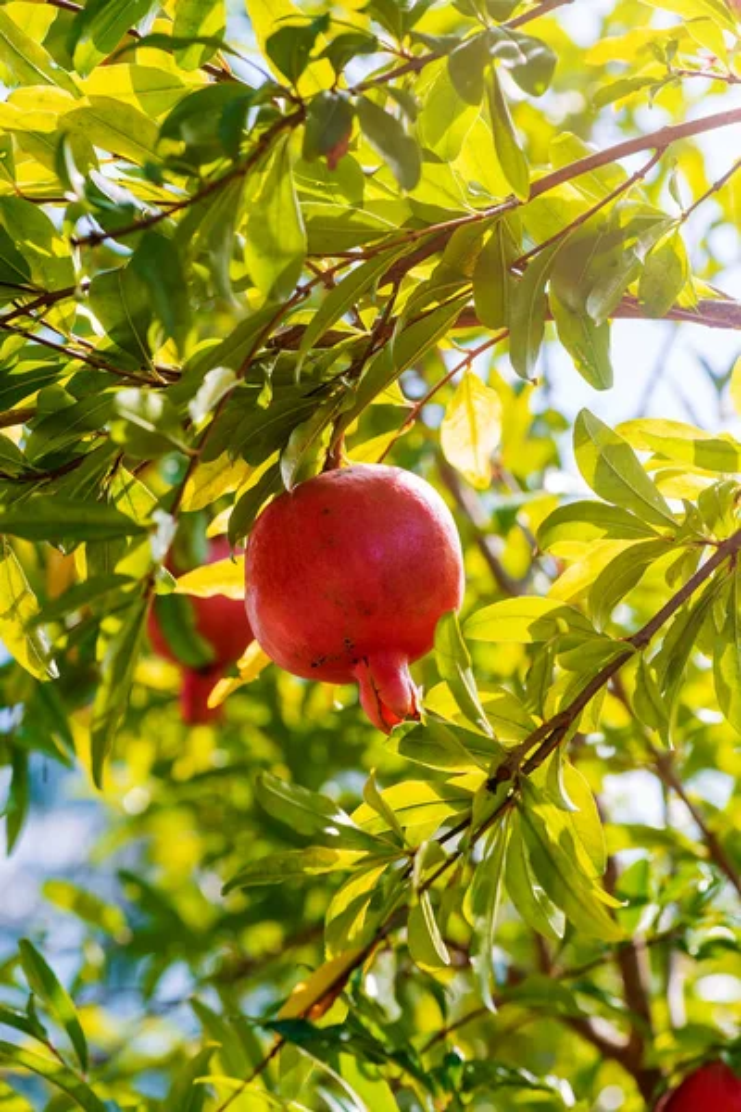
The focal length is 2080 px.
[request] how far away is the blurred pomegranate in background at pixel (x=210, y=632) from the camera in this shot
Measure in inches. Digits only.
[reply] 50.5
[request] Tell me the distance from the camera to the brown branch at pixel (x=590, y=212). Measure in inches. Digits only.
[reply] 29.3
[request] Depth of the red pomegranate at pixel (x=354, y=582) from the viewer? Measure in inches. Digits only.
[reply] 28.8
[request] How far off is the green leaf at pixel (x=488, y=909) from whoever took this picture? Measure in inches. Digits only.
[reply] 27.8
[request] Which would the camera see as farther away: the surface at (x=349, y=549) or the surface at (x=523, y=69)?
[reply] surface at (x=349, y=549)
